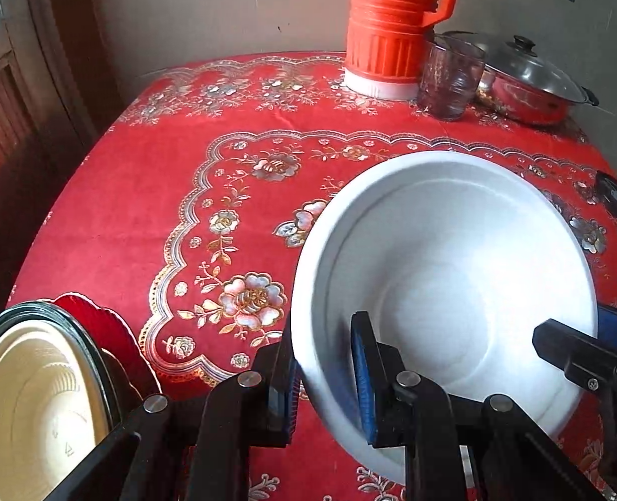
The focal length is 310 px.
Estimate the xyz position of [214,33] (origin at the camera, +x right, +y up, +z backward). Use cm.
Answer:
(-19.7, 43.7, -49.1)

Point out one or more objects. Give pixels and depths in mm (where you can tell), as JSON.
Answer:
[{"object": "glass cup", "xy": [450, 77]}, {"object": "lidded steel pot", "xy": [530, 82]}, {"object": "white deep plate", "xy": [450, 281], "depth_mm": 143}, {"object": "black round lid", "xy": [615, 197]}, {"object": "orange thermos", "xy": [395, 7], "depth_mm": 281}, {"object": "red scalloped plate", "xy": [100, 331], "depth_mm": 152}]

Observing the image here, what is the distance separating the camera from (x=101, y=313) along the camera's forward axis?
16.0cm

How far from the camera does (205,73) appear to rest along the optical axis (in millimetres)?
483

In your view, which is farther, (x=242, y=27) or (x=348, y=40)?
(x=242, y=27)

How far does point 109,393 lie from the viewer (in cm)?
11.2

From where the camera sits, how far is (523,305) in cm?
12.7

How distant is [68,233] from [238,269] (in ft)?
0.727

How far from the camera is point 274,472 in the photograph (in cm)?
15.1

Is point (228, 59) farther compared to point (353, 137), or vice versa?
point (228, 59)

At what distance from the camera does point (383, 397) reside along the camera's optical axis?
7.4 centimetres

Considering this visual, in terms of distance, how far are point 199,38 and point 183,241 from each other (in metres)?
0.506

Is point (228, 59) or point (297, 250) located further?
point (228, 59)

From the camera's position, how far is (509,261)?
13.2cm

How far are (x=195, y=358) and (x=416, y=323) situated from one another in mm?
148

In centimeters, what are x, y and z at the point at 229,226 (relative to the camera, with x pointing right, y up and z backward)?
(-6.8, 2.1, -26.1)

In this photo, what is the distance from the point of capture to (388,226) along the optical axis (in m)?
0.132

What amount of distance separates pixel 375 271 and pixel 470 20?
24.24 inches
